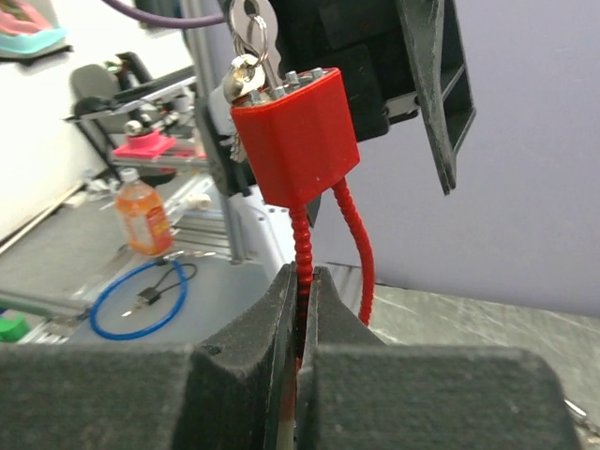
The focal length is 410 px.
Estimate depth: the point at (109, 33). 307 cm.
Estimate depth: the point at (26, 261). 238 cm.
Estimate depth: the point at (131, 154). 140 cm.
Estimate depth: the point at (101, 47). 303 cm.
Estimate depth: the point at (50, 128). 279 cm.
